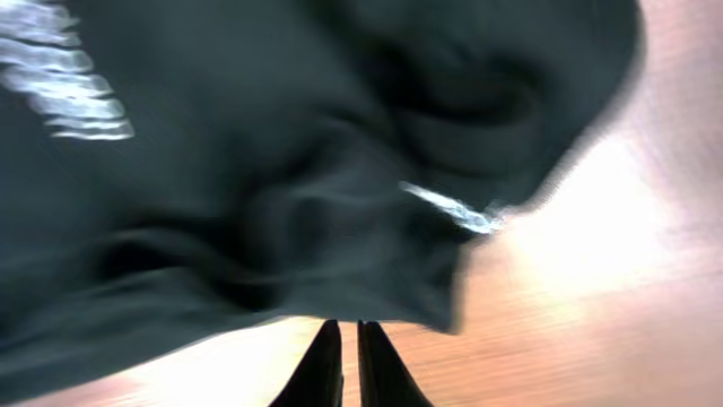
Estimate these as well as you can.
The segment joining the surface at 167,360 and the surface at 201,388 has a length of 34 millimetres.
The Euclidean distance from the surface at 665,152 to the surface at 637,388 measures 188 millimetres.
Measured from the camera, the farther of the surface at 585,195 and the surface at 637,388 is the surface at 637,388.
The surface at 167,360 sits 231 millimetres from the camera.
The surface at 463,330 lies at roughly 225 millimetres from the camera.
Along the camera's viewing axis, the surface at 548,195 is 178 millimetres out.
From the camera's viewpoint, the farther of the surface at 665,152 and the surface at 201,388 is the surface at 201,388.
